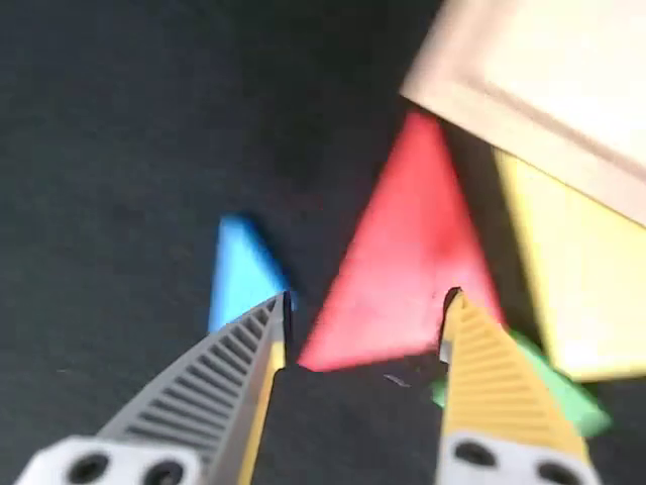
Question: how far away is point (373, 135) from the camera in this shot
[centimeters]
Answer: 13.7 cm

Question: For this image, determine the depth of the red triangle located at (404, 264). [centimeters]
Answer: 14.7 cm

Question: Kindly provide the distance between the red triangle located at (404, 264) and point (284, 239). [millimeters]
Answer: 40 mm

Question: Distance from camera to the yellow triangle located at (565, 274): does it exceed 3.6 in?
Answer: yes

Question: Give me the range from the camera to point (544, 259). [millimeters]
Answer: 134 mm

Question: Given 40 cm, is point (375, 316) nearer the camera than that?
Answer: yes

